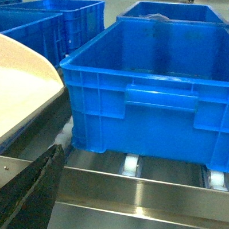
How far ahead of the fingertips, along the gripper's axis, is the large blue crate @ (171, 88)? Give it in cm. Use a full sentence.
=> Depth-wise, along the approach, the large blue crate @ (171, 88) lies in front of the fingers by 21.6 cm.
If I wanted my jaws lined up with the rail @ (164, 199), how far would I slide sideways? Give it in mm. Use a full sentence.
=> Measured left/right from the fingertips, the rail @ (164, 199) sits 36 mm right.
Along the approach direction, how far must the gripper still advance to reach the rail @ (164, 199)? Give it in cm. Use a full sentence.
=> The axial distance from the jaws to the rail @ (164, 199) is 15.4 cm.
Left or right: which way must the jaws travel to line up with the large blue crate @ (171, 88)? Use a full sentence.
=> In this image, the large blue crate @ (171, 88) sits on the gripper's right.
